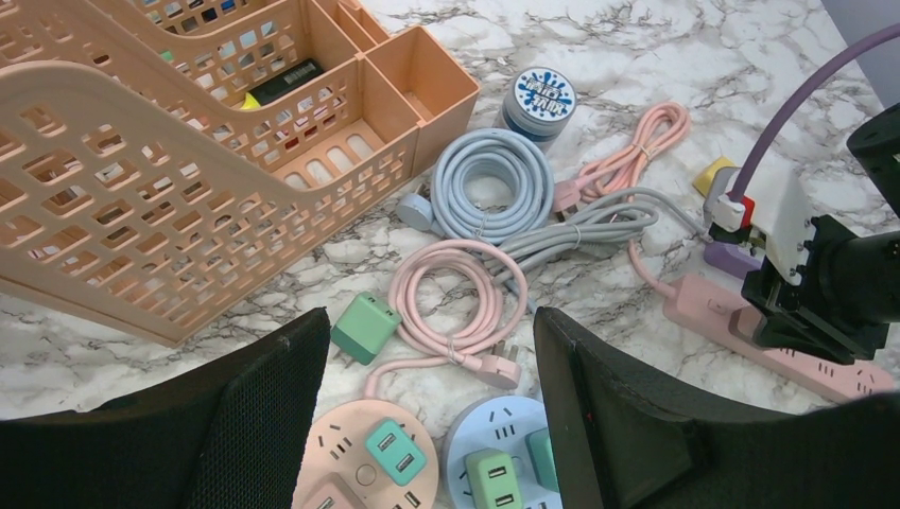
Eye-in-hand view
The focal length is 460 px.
Ignoring left-right and up-down, how far ahead of the fingers along the approach axis is the plug at (366, 323)? Use cm. Just the number.
11.2
How much left-right adjustment before the fingers are lined up with the plug at (366, 323)? Use cm. Just the number. Count right as positive.
-6.1
